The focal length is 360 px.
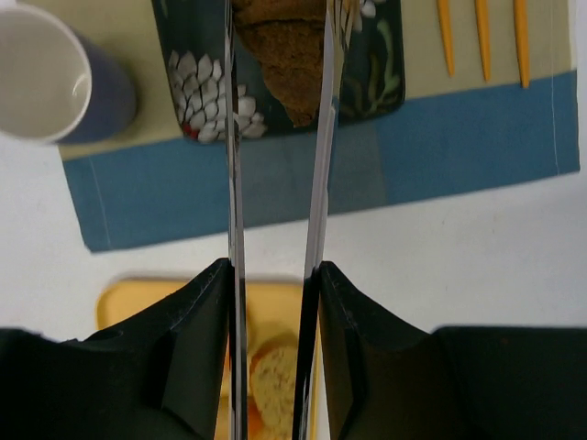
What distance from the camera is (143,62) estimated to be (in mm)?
306

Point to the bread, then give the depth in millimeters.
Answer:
[292,64], 177 millimeters

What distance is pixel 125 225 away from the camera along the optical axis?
13.16 inches

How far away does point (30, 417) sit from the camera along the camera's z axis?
0.037 m

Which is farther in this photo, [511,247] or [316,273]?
[511,247]

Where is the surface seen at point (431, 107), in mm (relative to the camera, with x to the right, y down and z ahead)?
(127, -106, 319)

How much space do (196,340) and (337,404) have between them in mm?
36

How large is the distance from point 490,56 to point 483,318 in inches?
9.91

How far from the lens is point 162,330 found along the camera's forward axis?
77 mm

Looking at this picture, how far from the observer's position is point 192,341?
0.082 metres

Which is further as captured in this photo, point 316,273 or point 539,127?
point 539,127

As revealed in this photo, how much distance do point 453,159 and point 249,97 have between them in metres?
0.194

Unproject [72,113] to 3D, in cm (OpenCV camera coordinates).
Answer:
(-15.8, -8.2, 25.9)

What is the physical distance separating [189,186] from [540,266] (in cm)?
35.3

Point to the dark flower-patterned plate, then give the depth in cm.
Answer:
(197,82), 30.1 cm

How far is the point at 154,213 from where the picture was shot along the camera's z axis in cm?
33.3

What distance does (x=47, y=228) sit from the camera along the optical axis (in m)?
0.338

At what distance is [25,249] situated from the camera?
0.342m

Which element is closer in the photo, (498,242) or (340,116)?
(340,116)

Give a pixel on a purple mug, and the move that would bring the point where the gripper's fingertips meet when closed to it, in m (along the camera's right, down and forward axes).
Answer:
(46, 74), offset (-0.166, -0.124, 0.101)
